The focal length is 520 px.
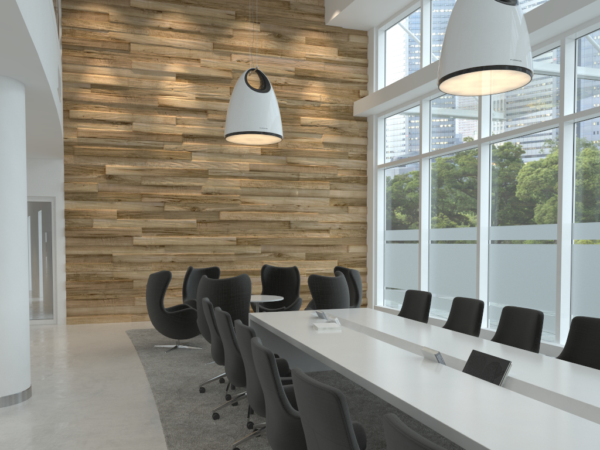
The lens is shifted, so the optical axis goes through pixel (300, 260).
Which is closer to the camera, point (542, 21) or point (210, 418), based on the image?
point (210, 418)

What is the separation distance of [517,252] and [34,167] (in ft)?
27.8

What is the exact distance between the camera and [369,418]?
453cm

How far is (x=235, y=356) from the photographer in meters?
4.32

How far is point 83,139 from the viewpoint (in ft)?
32.0

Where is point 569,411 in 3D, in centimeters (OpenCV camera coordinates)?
(139, 77, 268)

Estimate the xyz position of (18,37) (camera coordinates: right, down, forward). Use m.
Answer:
(-2.13, -1.69, 3.94)

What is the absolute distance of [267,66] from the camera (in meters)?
10.7

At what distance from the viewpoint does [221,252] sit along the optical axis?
10589mm

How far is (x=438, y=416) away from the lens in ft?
7.95

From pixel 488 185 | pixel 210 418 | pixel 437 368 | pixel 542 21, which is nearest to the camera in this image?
pixel 437 368

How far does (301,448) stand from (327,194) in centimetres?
874

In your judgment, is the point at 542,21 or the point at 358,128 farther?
the point at 358,128

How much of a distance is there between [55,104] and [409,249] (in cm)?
692

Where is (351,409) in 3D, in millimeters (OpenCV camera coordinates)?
(472, 1366, 4787)

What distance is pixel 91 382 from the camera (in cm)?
576

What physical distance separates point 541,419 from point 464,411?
0.33 meters

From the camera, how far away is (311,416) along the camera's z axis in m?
2.21

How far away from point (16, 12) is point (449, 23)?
3702 millimetres

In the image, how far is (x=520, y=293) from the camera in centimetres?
779

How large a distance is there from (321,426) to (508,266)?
21.9ft

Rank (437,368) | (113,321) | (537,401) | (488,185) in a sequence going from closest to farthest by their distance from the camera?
1. (537,401)
2. (437,368)
3. (488,185)
4. (113,321)

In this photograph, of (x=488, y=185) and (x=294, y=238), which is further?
(x=294, y=238)
